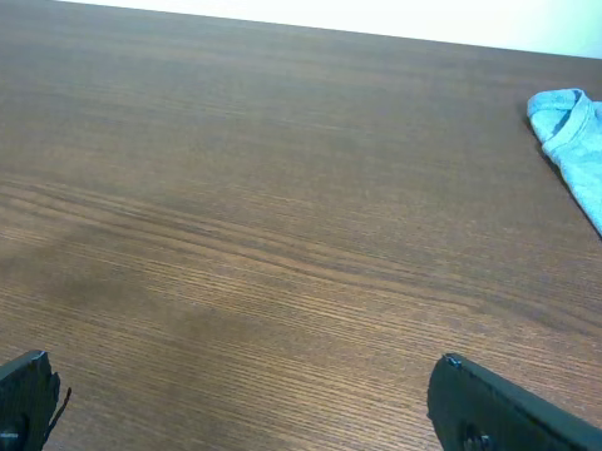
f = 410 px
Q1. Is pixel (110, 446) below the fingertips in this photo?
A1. Yes.

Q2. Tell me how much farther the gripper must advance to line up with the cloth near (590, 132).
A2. Approx. 0.304 m.

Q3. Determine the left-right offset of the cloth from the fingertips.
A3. Close to 0.319 m right.

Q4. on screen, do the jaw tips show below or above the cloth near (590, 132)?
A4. The jaw tips appear below the cloth near (590, 132) in the picture.

